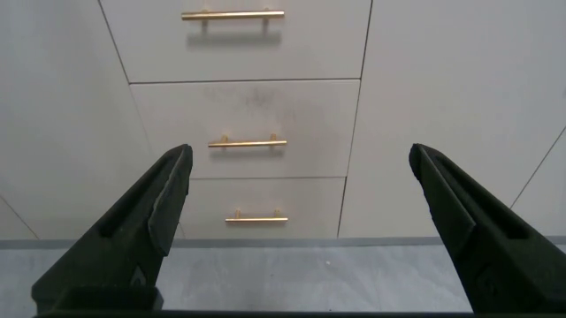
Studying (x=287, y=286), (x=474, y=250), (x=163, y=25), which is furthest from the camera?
(x=287, y=286)

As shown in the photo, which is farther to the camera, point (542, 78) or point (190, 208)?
point (190, 208)

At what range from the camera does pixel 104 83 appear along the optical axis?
0.511 m

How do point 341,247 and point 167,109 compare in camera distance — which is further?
point 341,247

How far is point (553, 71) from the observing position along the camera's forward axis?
1.631 ft

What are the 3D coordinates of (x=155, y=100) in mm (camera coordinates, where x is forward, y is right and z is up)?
(531, -234, 107)

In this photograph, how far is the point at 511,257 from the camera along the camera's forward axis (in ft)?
0.229

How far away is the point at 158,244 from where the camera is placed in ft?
0.289

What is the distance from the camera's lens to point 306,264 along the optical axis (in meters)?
0.760

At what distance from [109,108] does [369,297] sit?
712 mm

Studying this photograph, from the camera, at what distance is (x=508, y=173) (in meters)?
0.654

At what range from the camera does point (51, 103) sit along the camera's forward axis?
0.541 metres

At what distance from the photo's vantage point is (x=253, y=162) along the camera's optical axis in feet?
2.053

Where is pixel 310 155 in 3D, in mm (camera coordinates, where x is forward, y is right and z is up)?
(615, 62, 6)

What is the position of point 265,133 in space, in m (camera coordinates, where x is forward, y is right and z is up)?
(0.579, -0.032, 0.048)

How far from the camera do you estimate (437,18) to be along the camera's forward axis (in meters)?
0.443

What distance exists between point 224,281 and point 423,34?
691 millimetres

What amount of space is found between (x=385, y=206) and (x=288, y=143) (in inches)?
12.44

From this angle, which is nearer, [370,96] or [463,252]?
[463,252]

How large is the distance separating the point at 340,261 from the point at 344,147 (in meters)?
0.335

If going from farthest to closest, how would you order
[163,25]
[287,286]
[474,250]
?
[287,286], [163,25], [474,250]

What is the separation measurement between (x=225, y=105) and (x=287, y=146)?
15.0 cm

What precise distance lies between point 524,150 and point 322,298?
1.837 ft
